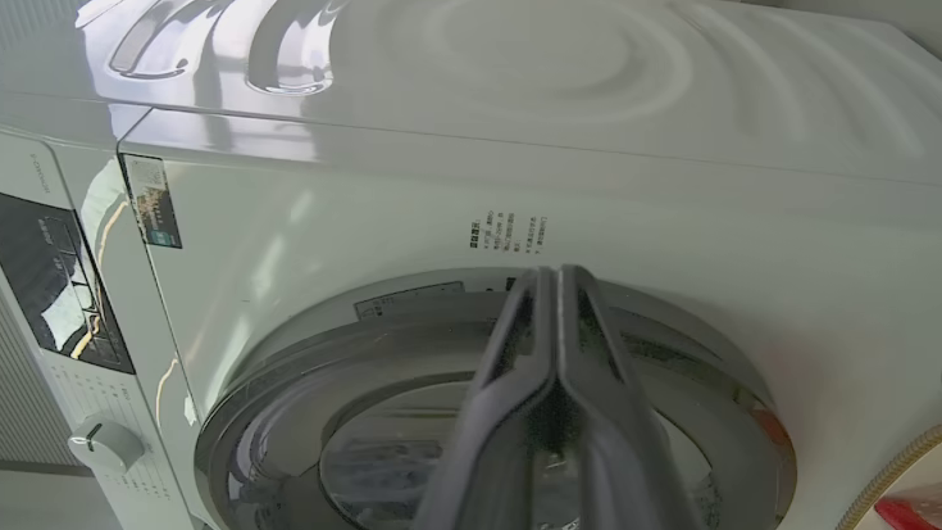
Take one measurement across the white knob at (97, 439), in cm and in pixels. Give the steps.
True size ≈ 5.5 cm
Edges: (80, 425), (129, 466)
Size in the image = √((129 - 80)² + (466 - 425)²) = 64 px
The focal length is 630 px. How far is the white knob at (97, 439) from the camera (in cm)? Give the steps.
Depth = focal length × true size / size in the image = 630 × 5.5 / 64 = 54.1 cm
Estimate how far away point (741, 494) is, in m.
0.49
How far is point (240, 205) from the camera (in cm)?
39.7
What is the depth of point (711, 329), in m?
0.45
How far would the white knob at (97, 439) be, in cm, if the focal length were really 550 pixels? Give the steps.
Depth = focal length × true size / size in the image = 550 × 5.5 / 64 = 47.3 cm
